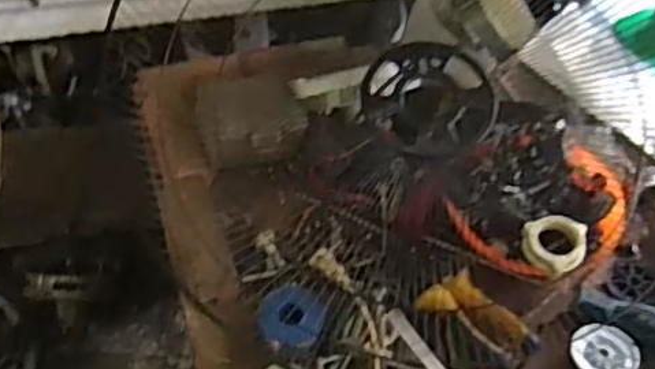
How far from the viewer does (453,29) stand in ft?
2.546

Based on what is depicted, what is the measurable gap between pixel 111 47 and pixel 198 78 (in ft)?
0.772

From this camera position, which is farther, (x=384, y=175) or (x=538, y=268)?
(x=384, y=175)

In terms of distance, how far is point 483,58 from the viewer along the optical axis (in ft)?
2.519

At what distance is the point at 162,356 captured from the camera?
947 millimetres

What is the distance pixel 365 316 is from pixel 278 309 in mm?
72

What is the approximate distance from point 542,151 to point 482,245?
120mm

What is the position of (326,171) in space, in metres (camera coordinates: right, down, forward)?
(-0.002, -0.011, 0.743)

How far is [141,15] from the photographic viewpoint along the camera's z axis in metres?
0.726

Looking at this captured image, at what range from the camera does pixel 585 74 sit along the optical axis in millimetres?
753

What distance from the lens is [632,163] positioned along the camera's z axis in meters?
0.743

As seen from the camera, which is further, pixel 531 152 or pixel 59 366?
pixel 59 366

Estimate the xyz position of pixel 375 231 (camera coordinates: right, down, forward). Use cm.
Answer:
(4.3, 4.5, 72.4)

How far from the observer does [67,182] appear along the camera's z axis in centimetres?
97.9

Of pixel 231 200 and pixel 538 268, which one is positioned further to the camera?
pixel 231 200

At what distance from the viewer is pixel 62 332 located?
959 millimetres

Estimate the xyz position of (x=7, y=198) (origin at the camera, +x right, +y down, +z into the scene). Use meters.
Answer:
(-0.409, 0.019, 0.973)

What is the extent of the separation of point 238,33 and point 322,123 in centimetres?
36.9

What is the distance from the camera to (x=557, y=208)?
0.698 m

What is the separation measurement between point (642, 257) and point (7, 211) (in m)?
0.744

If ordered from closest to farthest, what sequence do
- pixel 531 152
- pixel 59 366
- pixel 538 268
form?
pixel 538 268 → pixel 531 152 → pixel 59 366

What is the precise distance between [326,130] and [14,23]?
35.1cm

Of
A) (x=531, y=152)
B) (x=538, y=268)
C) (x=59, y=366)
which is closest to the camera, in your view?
(x=538, y=268)
